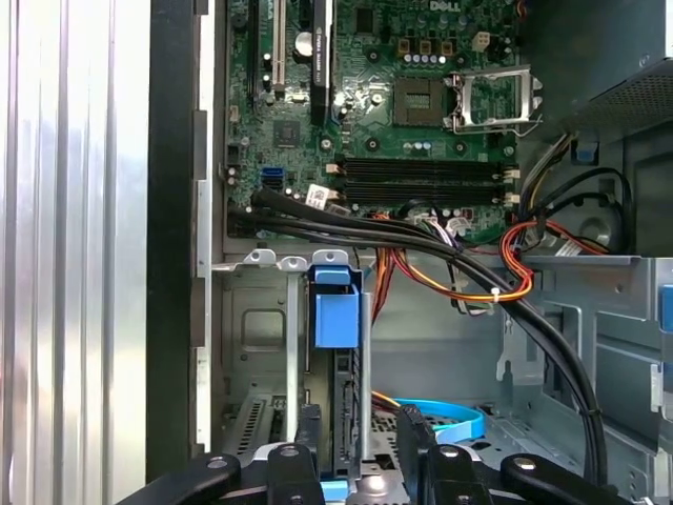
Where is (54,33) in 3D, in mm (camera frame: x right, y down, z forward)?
(-236, -187, 344)

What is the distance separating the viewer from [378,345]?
1.196 ft

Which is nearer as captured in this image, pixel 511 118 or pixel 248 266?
pixel 248 266

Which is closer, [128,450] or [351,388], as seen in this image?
[351,388]

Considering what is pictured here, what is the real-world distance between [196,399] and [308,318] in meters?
0.064

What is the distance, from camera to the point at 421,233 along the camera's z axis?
290 mm

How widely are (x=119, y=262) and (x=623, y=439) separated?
1.228ft

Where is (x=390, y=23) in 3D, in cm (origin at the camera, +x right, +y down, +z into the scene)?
(4.6, -19.7, 34.8)

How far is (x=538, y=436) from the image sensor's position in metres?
0.315

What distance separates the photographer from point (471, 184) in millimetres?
352

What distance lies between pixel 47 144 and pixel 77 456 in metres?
0.262

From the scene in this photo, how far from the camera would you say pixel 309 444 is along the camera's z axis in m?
0.114

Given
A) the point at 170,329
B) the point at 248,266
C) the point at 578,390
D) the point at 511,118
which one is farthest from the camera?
the point at 511,118

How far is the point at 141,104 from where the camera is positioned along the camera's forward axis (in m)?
0.349

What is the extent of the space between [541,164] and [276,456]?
33.5cm

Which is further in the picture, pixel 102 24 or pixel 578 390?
pixel 102 24

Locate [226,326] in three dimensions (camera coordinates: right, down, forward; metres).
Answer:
(-0.093, 0.059, 0.350)

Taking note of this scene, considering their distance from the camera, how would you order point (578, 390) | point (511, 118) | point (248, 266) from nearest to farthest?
1. point (248, 266)
2. point (578, 390)
3. point (511, 118)

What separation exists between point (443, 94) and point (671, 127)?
0.179 metres

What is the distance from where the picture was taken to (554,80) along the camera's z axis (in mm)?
314

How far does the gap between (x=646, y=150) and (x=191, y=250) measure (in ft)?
1.240

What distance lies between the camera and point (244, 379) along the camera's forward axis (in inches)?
13.79

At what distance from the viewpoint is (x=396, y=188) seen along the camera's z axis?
34.2 centimetres
